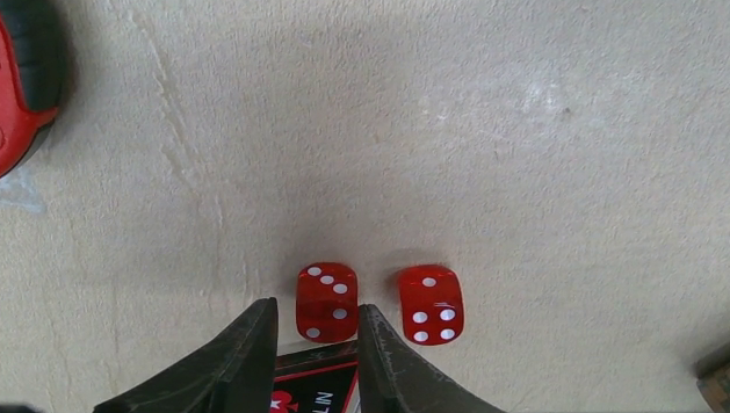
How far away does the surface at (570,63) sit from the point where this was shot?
Around 0.123 meters.

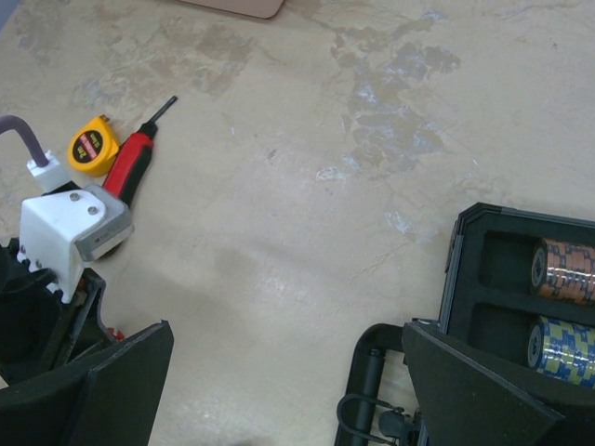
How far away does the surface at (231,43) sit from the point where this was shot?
Around 0.454 meters.

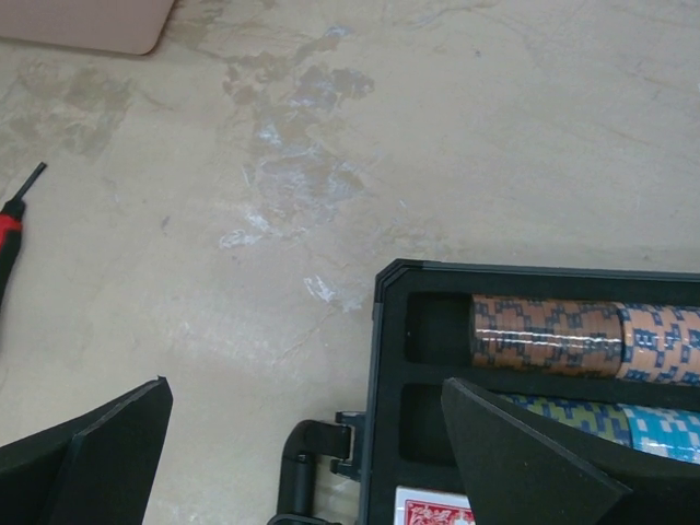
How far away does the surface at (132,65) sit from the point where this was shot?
Around 0.415 meters.

